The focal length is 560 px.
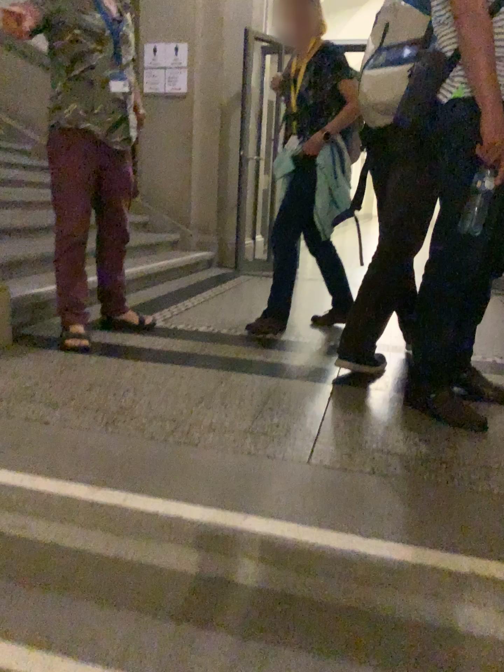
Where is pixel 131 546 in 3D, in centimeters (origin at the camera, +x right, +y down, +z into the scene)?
(-27, 50, 128)

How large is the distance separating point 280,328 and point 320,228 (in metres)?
0.55

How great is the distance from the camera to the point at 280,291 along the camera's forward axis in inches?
114

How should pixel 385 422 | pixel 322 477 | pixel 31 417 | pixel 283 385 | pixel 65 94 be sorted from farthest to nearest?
pixel 65 94
pixel 283 385
pixel 385 422
pixel 31 417
pixel 322 477

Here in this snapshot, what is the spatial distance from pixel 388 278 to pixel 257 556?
4.22 feet

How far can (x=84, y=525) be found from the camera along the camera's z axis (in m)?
1.31

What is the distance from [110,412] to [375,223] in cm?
168

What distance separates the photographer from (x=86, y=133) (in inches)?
93.6

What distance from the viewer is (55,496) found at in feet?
4.18

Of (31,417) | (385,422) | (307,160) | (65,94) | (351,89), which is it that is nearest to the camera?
(31,417)

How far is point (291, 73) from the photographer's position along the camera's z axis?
276 cm

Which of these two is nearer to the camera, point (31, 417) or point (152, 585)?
point (152, 585)

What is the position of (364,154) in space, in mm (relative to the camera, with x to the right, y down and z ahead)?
(532, -811, 2619)

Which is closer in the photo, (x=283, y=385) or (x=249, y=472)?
(x=249, y=472)

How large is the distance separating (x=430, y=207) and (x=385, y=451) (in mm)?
1030

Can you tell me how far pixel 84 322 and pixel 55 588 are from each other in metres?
1.50

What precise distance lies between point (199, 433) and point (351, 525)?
0.56m

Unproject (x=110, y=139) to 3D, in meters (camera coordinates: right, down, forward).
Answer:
(-0.61, -0.83, 2.45)

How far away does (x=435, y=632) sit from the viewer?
1.10 metres

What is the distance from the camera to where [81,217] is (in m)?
2.48

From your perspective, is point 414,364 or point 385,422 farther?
point 414,364

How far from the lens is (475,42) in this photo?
1474 millimetres

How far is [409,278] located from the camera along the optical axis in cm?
208
